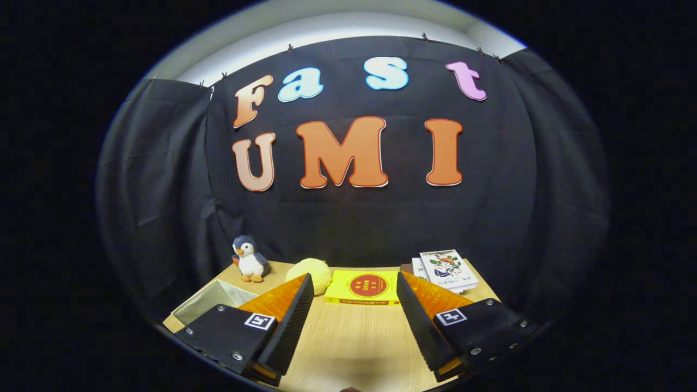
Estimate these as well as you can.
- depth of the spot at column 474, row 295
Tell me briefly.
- About 40.6 centimetres from the camera.
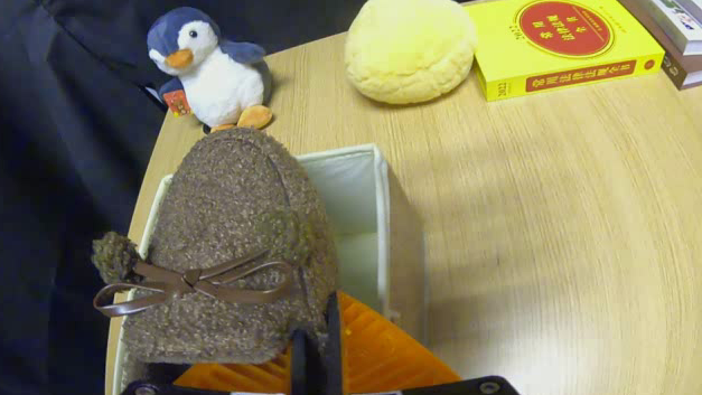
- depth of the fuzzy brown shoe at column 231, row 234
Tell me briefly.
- About 14.2 centimetres from the camera.
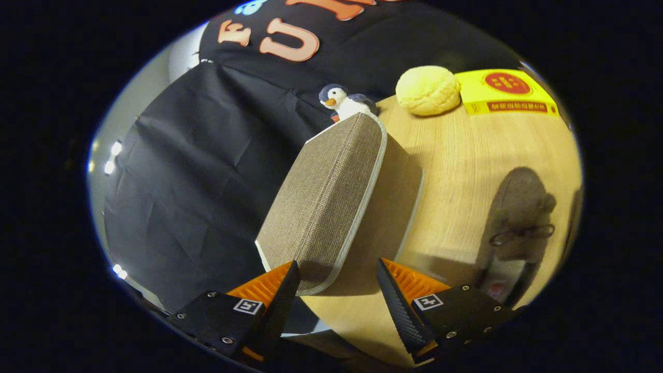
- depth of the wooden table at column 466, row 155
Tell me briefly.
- About 23.1 centimetres from the camera.
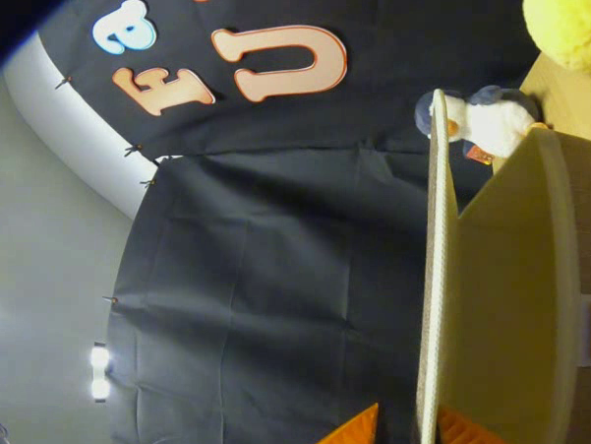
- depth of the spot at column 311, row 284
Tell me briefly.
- About 91.9 centimetres from the camera.
